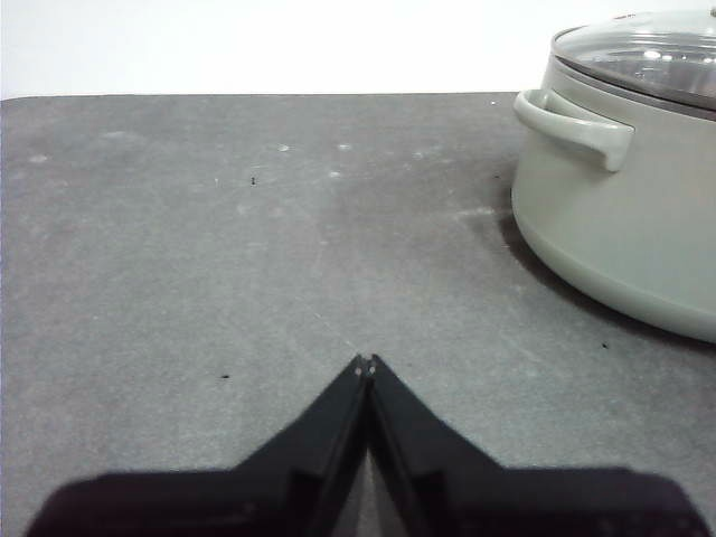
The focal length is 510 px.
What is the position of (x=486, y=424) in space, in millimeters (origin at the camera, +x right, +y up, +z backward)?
(60, -78, -256)

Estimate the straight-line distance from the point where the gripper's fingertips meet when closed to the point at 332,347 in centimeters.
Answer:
16.8

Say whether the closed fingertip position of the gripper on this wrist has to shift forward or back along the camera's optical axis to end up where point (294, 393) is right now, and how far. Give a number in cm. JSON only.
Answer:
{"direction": "forward", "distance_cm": 13.7}

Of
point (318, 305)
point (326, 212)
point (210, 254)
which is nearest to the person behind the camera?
point (318, 305)

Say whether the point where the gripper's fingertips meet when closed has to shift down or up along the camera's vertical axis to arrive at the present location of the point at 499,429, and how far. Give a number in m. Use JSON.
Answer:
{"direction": "down", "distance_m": 0.053}

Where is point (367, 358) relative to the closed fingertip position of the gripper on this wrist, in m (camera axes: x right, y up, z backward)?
(0.001, -0.024, -0.156)

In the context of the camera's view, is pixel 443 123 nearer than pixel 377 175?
No

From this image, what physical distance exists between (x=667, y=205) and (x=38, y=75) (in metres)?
0.73

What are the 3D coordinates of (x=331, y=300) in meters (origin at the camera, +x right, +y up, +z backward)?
(-0.023, -0.021, -0.334)

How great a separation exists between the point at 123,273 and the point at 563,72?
0.31m

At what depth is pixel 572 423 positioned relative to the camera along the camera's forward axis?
258 mm

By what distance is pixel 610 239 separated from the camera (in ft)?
0.95

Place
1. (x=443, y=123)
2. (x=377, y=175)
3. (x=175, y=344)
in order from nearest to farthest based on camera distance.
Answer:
(x=175, y=344)
(x=377, y=175)
(x=443, y=123)

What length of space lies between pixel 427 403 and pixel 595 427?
0.08 m

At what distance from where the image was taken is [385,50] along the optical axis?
0.70 metres

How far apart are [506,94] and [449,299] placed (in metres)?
0.49

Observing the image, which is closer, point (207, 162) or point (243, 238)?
point (243, 238)

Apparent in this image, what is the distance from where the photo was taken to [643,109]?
25.2cm

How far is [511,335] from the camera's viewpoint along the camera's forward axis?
311 millimetres

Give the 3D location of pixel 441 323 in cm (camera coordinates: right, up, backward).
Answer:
(4.7, -3.4, -31.8)

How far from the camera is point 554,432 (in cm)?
25.3

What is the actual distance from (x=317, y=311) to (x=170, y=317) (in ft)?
0.30

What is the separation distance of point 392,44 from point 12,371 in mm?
604

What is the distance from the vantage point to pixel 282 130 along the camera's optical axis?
592 millimetres

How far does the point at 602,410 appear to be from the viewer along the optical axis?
10.45 inches

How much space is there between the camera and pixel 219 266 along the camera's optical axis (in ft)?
1.19

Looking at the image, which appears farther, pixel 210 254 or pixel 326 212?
pixel 326 212
